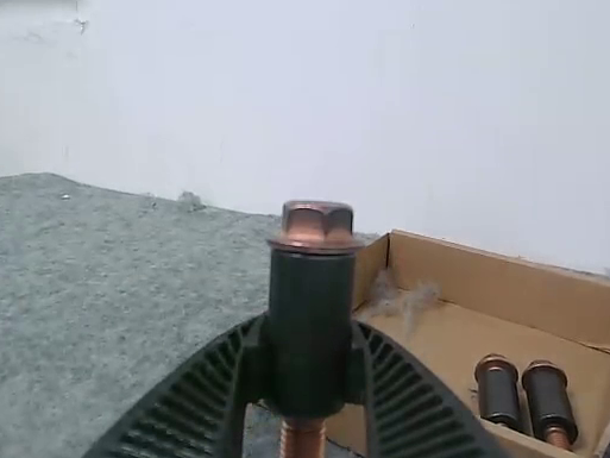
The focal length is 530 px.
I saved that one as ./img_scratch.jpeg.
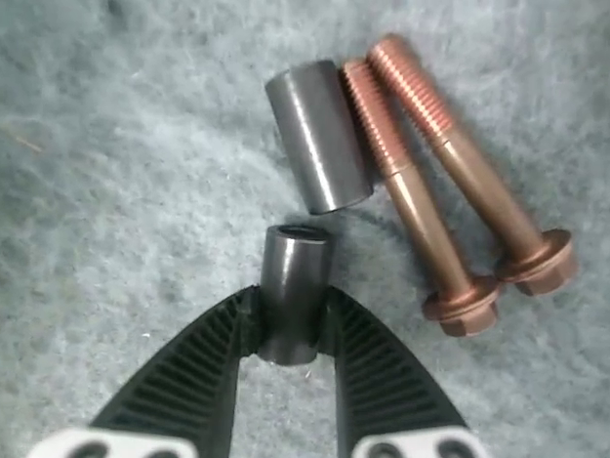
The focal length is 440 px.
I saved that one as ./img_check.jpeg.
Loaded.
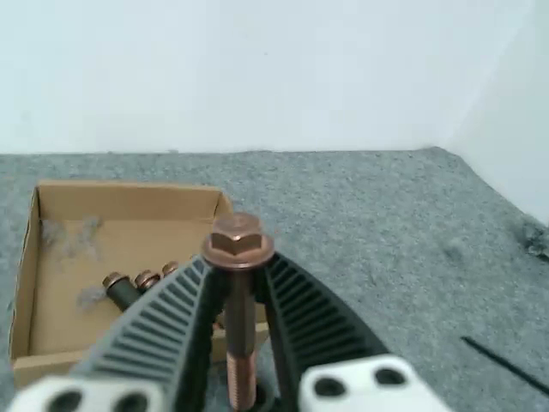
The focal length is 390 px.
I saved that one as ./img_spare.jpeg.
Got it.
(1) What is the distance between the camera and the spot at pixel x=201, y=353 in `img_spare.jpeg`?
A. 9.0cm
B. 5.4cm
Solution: A
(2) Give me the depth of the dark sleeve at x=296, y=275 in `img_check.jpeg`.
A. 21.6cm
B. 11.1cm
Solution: B
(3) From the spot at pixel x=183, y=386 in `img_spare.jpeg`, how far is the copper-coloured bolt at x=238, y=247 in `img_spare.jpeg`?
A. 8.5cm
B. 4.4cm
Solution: B
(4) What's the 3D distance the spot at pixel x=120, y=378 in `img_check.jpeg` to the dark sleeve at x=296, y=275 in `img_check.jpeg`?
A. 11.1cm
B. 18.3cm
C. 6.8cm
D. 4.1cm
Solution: C
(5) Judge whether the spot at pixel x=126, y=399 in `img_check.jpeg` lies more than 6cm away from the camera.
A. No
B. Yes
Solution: B
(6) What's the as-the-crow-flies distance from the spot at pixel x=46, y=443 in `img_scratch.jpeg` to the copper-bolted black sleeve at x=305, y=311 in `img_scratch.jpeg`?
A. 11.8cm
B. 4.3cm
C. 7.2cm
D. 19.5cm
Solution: D
